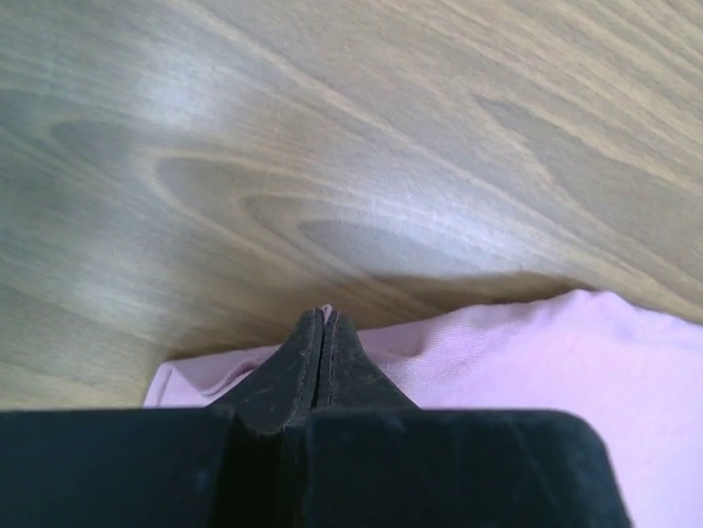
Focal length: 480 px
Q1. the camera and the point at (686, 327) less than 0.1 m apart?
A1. No

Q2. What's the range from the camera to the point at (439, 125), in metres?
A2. 0.193 m

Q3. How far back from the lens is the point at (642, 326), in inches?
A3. 9.3 in

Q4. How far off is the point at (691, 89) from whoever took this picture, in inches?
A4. 8.5 in

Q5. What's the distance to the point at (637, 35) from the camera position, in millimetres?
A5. 205 mm

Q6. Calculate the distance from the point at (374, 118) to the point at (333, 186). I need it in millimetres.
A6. 31 mm

